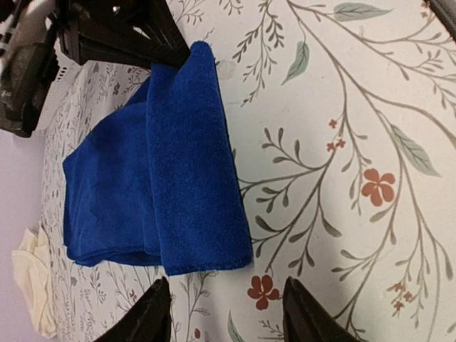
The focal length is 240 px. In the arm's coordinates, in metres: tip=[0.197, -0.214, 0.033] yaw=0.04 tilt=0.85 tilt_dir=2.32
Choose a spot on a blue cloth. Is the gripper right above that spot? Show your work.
Blue cloth: pixel (181, 183)
Where the gripper would land: (261, 275)
Error right in the picture ≈ -0.032 m
Error up in the picture ≈ 0.047 m
Picture right, in the arm's axes = (cos(yaw), sin(yaw)) = (cos(0.04), sin(0.04)) = (0.999, 0.040)
Picture up, in the arm's axes = (-sin(yaw), cos(yaw)) = (-0.040, 0.999)
Move = error right × picture right + error up × picture up = -0.032 × (0.999, 0.040) + 0.047 × (-0.040, 0.999) = (-0.034, 0.046) m
Target = tip + move = (0.197, -0.214) + (-0.034, 0.046) = (0.163, -0.168) m
Distance to move = √((-0.034)² + 0.046²) = 0.057 m
Lined up (within 0.02 m)? 0.057 ≥ 0.02, so no
